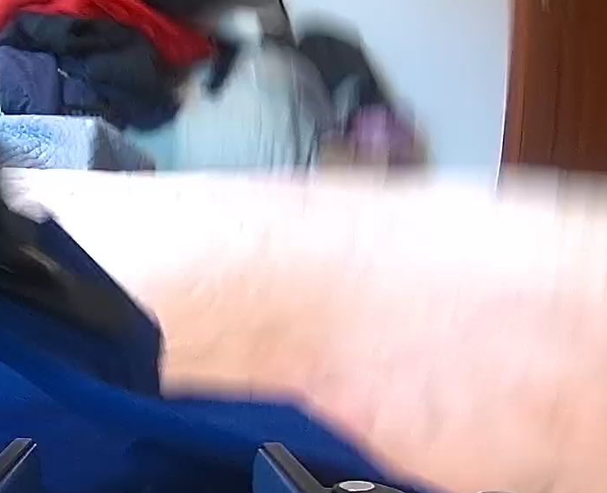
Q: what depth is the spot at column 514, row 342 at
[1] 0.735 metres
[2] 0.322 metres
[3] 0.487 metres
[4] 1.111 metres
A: [2]
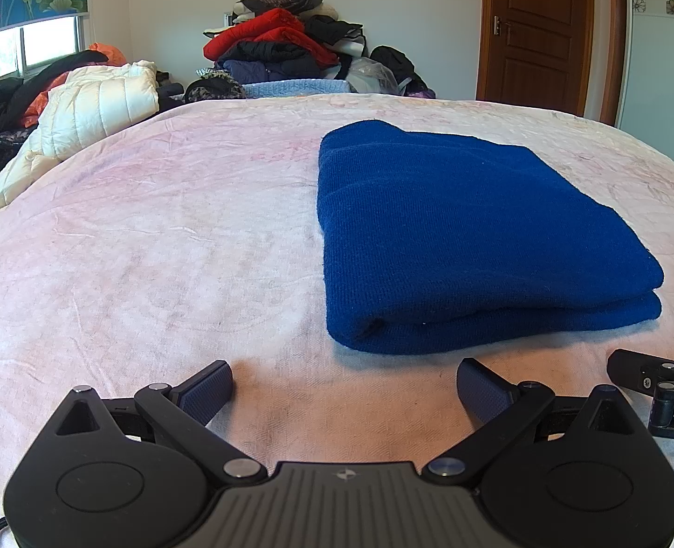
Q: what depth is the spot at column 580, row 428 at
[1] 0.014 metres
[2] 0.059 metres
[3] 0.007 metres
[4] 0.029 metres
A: [2]
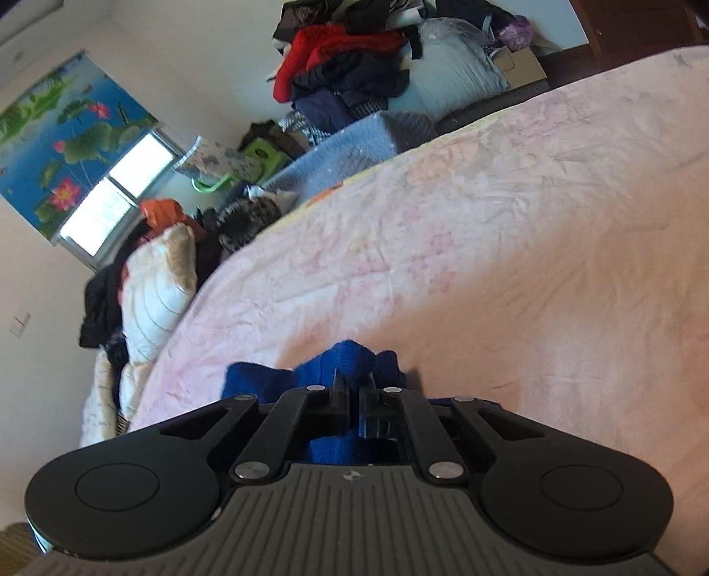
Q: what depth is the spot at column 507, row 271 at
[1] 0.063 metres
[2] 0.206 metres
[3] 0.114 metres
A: [2]
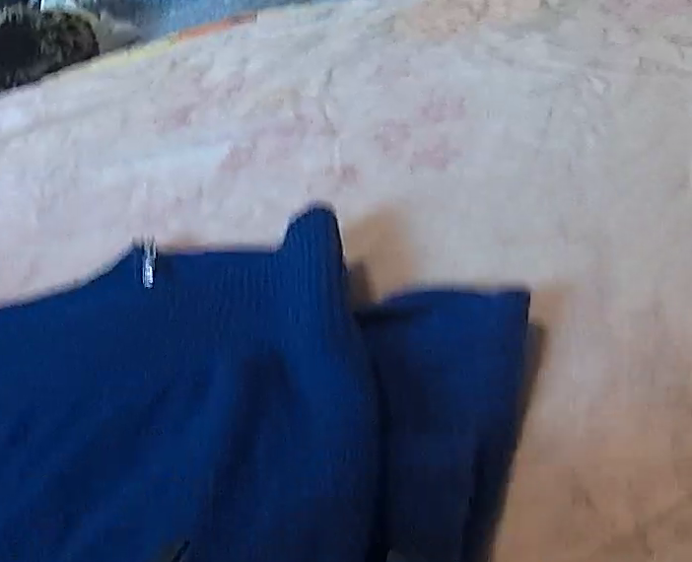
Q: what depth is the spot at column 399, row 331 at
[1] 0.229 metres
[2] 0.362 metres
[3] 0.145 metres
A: [1]
